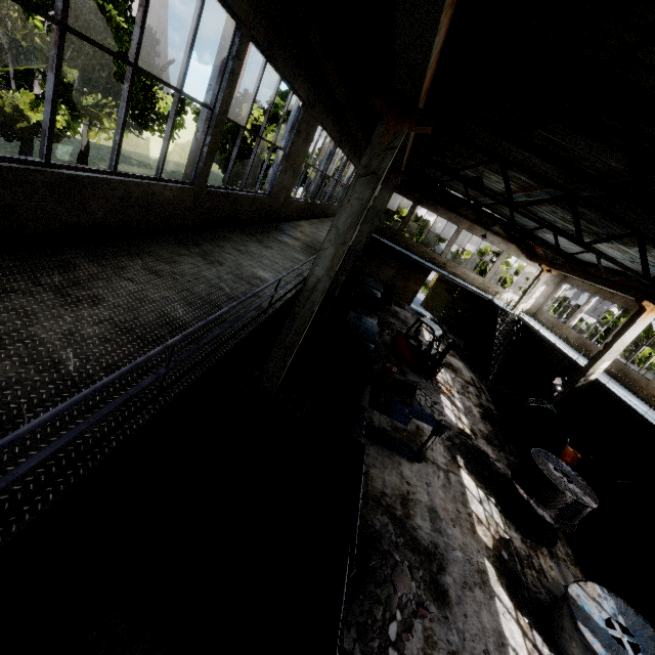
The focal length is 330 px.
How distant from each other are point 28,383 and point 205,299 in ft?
7.95

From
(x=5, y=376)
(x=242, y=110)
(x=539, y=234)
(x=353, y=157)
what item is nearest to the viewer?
(x=5, y=376)

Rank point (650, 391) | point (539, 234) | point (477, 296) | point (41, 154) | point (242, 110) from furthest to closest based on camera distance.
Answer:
1. point (477, 296)
2. point (539, 234)
3. point (242, 110)
4. point (650, 391)
5. point (41, 154)

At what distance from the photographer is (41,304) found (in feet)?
10.1

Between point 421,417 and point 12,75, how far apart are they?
18.3 metres

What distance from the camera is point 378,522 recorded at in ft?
25.7

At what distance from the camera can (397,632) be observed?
5914 millimetres

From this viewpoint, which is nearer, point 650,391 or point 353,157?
point 650,391

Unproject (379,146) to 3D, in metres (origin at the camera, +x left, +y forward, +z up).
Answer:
(-0.90, 5.70, 3.14)

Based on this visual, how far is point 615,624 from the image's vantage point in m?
7.09

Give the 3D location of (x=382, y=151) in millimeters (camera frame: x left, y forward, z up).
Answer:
(-956, 5719, 3065)

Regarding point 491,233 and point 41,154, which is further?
point 491,233

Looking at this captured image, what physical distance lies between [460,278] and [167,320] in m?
27.4

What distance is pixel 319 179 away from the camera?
14.8m

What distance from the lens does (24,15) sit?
9.90m

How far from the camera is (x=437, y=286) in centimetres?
3014

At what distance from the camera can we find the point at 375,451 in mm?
9992

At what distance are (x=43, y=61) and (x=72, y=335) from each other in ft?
49.6

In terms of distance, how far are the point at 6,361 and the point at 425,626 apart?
7925mm

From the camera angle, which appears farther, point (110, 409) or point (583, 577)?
point (583, 577)

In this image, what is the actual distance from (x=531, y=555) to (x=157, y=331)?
11.5 m

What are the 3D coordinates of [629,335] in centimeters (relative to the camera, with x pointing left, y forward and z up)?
(-1318, 1427, -33)

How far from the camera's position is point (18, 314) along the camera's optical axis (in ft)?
9.38
